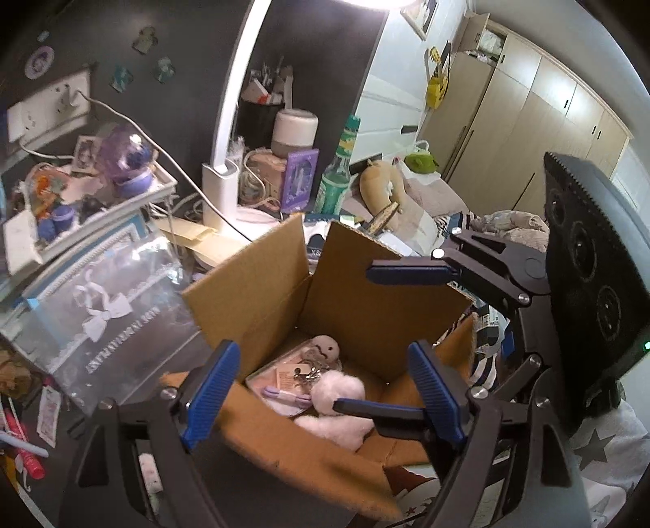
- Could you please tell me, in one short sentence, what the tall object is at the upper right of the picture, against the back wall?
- It is a set of pale cabinets.
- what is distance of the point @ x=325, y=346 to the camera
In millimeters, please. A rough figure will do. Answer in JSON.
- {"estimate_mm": 276}
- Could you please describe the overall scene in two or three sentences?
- An open cardboard box holding a plush toy and a few small items sits on a cluttered dark desk, with black and blue gripper parts around it. A green bottle, a lamp and various small trinkets stand on the desk. Behind it are a seating or bed area with cushions and tall pale cabinets.
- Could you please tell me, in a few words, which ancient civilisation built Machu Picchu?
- The Inca civilisation
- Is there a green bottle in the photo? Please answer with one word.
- Yes
